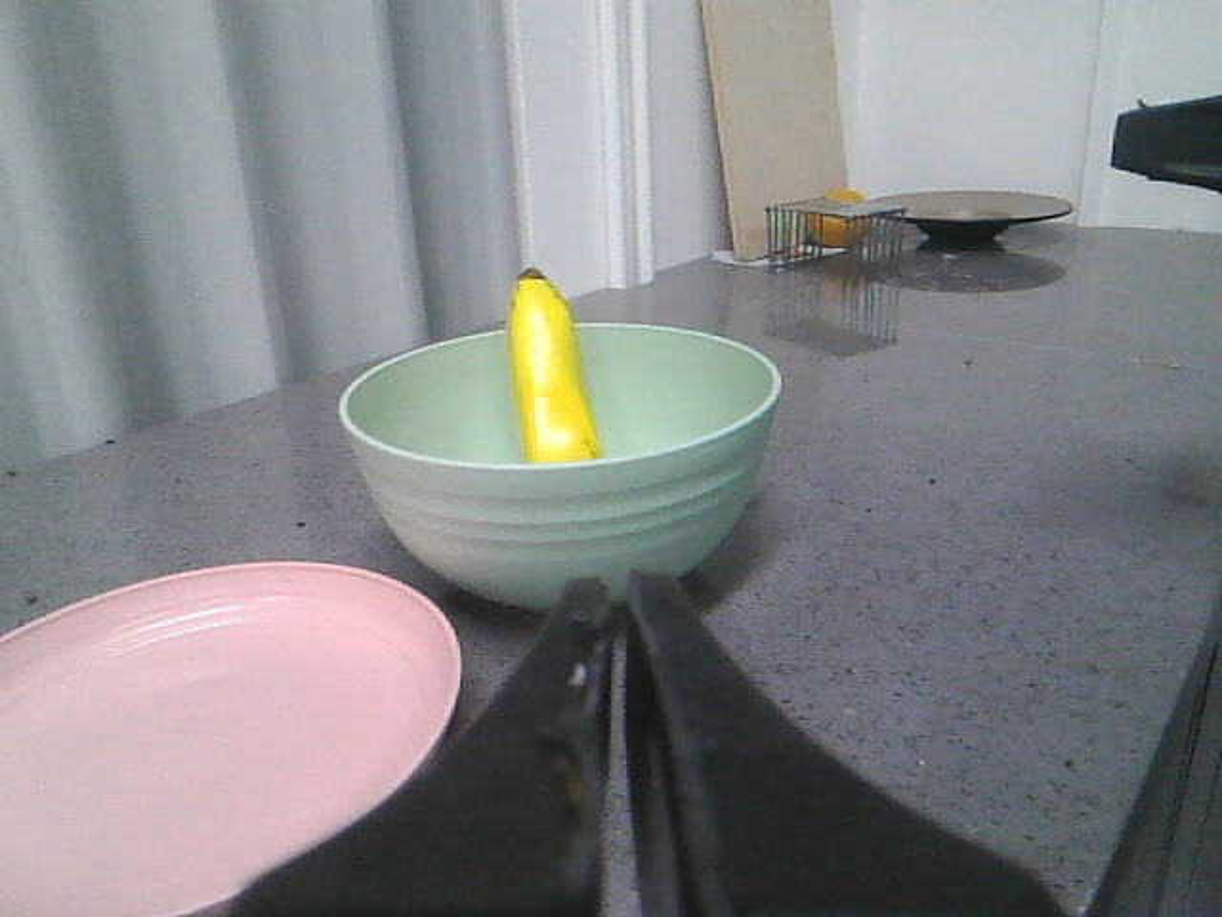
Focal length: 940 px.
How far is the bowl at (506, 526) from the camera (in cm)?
38.1
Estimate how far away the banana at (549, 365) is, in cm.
47.7
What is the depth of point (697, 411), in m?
0.484
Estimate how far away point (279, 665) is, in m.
0.380
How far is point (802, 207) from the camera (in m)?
1.044
